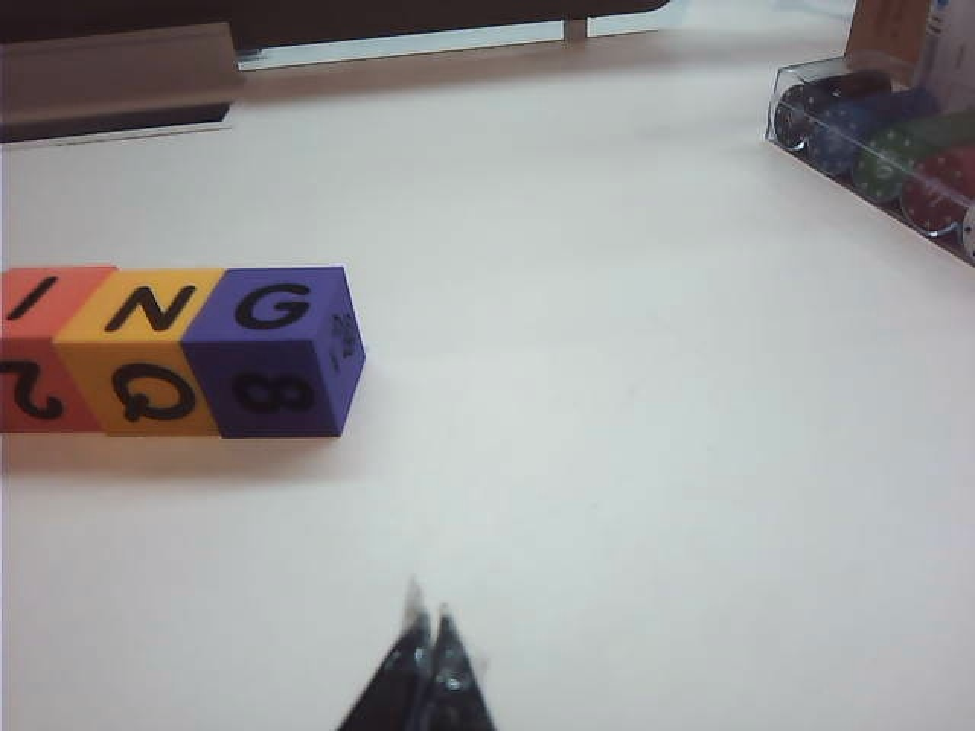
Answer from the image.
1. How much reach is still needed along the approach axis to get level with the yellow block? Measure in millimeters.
The yellow block is 179 mm ahead.
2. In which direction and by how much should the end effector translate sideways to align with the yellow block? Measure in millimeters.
148 mm to the left, roughly.
